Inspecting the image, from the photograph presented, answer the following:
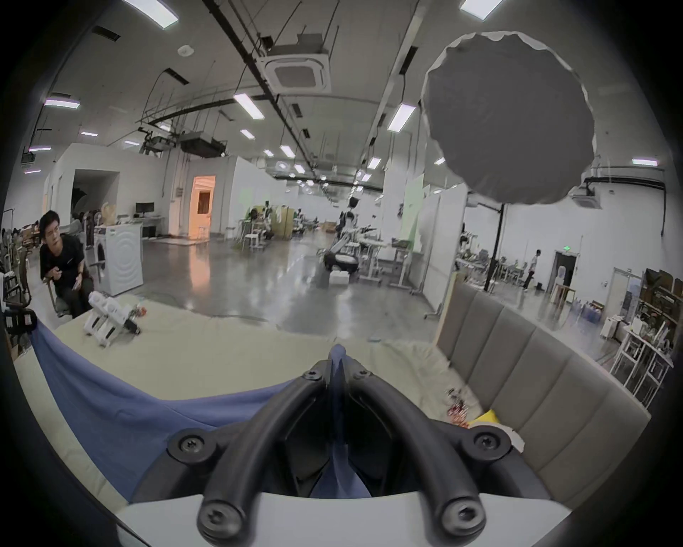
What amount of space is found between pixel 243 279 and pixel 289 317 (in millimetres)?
1408

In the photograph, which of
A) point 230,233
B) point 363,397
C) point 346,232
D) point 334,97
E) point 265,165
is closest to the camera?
point 363,397

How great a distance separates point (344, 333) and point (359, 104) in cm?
621.9

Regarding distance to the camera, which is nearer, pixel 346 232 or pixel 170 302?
pixel 170 302

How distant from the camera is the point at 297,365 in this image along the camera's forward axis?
2.319ft

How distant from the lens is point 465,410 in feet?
1.640

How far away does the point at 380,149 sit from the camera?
228.68 inches

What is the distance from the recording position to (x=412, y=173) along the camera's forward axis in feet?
16.999

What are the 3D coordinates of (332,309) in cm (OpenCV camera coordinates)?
(-11.3, 42.6, 242.3)

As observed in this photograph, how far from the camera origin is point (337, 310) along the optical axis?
241.6 cm

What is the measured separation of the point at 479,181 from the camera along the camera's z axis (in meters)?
0.759

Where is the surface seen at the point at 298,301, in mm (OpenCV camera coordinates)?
(-549, 350, 2504)

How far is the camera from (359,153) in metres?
6.955

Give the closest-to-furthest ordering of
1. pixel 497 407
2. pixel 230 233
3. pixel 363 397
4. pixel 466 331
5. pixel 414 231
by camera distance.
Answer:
pixel 363 397 < pixel 497 407 < pixel 466 331 < pixel 414 231 < pixel 230 233

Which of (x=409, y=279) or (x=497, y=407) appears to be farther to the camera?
(x=409, y=279)

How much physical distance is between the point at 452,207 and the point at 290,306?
2.490m

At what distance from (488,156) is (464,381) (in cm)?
96.8

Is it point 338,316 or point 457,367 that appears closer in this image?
point 457,367

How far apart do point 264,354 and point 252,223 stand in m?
5.760

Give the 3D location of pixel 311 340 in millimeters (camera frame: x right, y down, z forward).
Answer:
(-141, 301, 883)

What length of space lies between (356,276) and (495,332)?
336.3 centimetres

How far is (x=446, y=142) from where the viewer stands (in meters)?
0.725

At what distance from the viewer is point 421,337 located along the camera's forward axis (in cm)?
197.5
